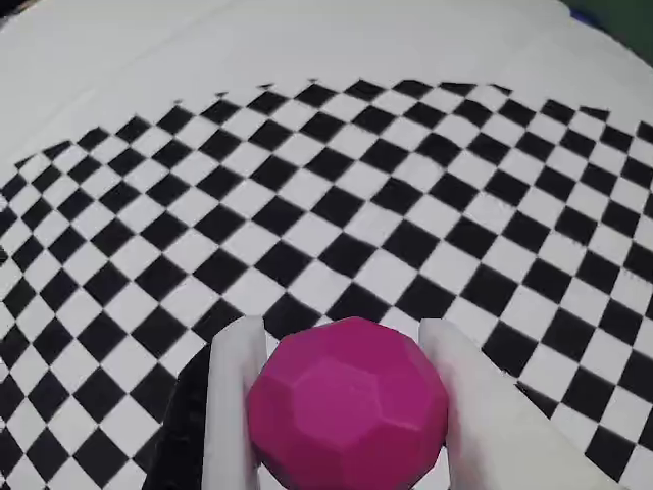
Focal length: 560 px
Depth to the faceted magenta-pink plastic ball seen at 347,408, please. Measure in m.
about 0.081 meters

Need depth of the black-and-white checkered mat seen at 337,204 from the camera. Measure in m.
about 0.262 meters

Checking: how far is point 393,363 from my camera right now? Measure in m.
about 0.087 meters

Which one is farther, camera-wise: point 242,276 or point 114,139?
point 114,139

